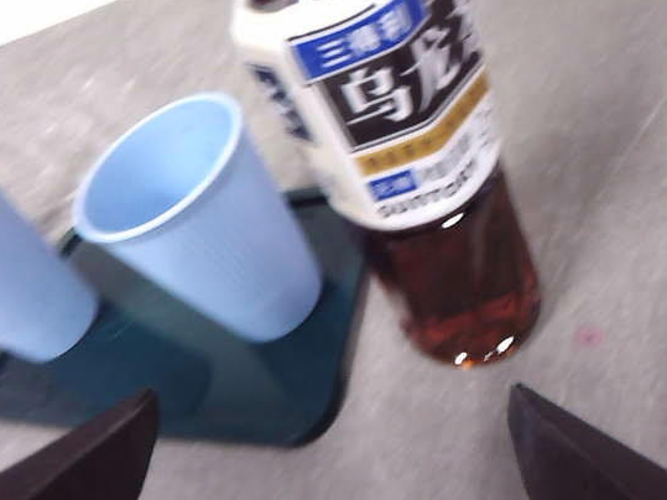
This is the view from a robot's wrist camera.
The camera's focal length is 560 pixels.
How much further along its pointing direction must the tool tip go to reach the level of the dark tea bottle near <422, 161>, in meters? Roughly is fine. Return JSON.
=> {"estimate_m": 0.05}
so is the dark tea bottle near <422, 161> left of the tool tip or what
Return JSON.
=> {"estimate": false}
